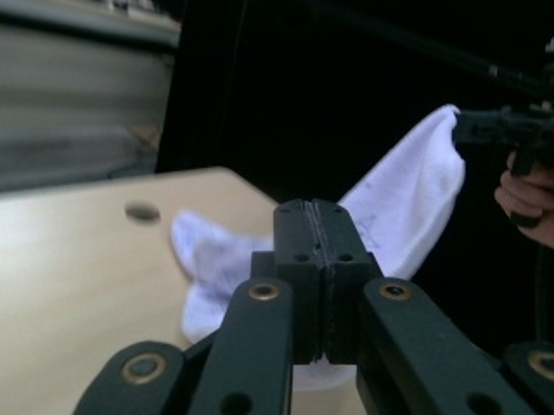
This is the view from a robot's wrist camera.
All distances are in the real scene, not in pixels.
How far does the spot at (146, 282) sit from the spot at (64, 151)? Round it.
roughly 1.7 m
Need depth of the spot at (57, 151) from the camera. Round it.
The spot at (57, 151) sits about 1.8 m away.
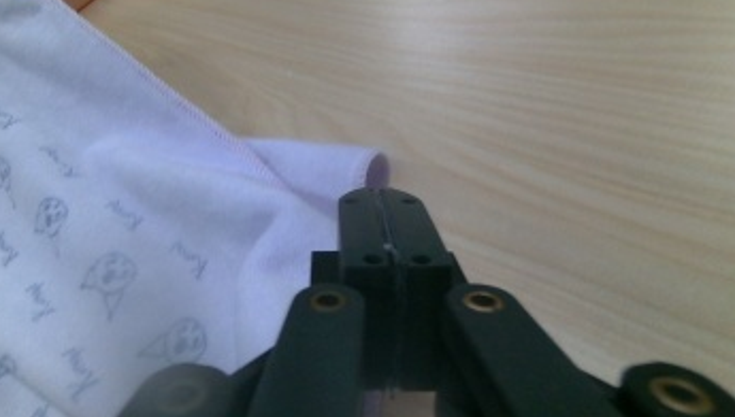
How far does the spot at (158, 122) sit from the spot at (646, 211)? Round it.
roughly 0.2 m
Need depth of the spot at (635, 122) from the camera. Round it.
The spot at (635, 122) sits about 0.2 m away.
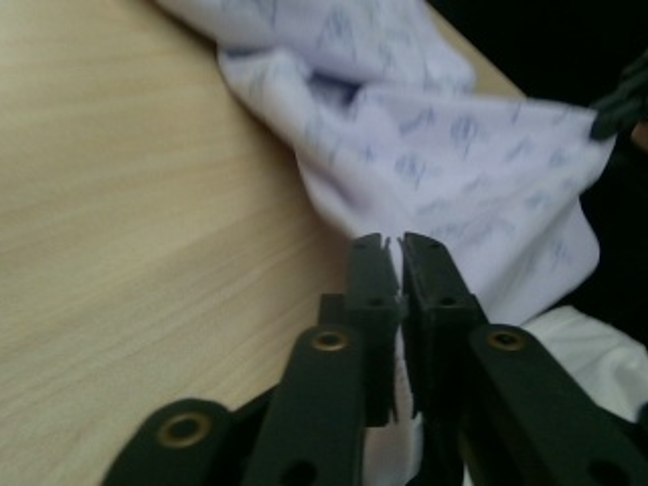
How far does the spot at (570, 349) sit from the spot at (156, 357)? Round it.
roughly 0.3 m
Need depth of the spot at (304, 154) from the camera. Round it.
The spot at (304, 154) sits about 0.2 m away.
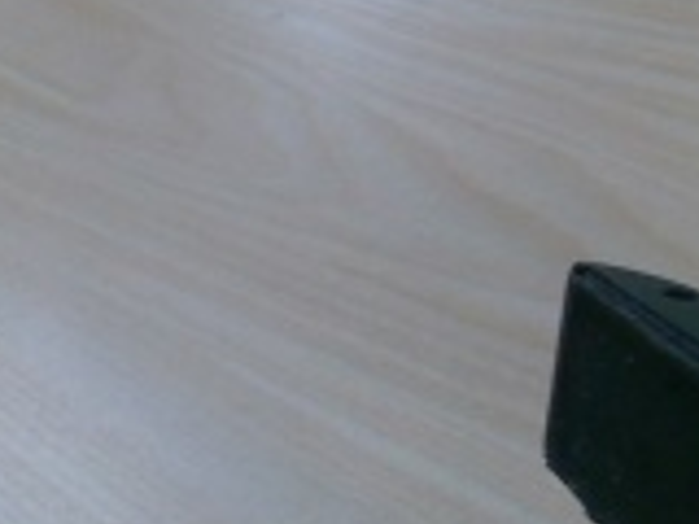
Need depth of the spot at (517, 360) from the camera. Round it.
The spot at (517, 360) sits about 0.2 m away.
